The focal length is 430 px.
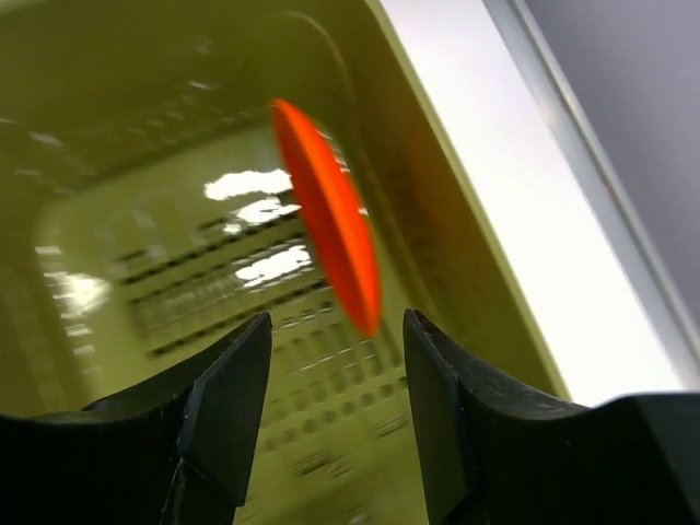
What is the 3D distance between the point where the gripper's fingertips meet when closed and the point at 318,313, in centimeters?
18.1

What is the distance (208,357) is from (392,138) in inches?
7.67

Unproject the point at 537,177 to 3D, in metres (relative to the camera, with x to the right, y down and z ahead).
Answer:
(0.165, -0.078, 0.383)

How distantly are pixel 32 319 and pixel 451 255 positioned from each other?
0.265 meters

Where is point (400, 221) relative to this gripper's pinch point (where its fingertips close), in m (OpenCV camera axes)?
(0.040, -0.051, 0.161)

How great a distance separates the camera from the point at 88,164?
30.9cm

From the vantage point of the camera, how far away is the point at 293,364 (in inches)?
12.64

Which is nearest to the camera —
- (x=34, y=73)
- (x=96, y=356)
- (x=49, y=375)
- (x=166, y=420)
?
(x=166, y=420)

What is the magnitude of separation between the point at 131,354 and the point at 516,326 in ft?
0.859

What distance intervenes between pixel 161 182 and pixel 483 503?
0.329 metres

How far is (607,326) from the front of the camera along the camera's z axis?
0.370 m

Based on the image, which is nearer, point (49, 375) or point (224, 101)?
point (49, 375)

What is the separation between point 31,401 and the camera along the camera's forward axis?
0.245m

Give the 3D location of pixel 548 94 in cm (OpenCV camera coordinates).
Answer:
(18.4, -16.1, 40.3)

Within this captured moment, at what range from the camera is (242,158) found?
0.338m

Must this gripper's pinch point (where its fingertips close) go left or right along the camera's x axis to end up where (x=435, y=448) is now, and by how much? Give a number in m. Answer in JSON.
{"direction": "right", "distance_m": 0.022}

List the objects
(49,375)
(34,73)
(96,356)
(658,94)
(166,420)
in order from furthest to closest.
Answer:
(658,94), (96,356), (49,375), (34,73), (166,420)

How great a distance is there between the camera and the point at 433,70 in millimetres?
387

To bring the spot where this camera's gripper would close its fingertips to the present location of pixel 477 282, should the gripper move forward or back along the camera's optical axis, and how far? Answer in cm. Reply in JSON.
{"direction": "forward", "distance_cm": 7.9}

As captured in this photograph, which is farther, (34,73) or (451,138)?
(451,138)

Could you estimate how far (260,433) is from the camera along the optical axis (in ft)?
1.022

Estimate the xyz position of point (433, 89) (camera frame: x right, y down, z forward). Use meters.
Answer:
(0.073, -0.157, 0.384)

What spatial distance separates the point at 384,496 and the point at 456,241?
199mm

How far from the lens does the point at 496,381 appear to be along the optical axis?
0.283 ft

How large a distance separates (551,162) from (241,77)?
0.274 metres

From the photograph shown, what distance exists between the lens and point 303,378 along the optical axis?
32.0cm

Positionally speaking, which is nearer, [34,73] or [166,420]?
[166,420]
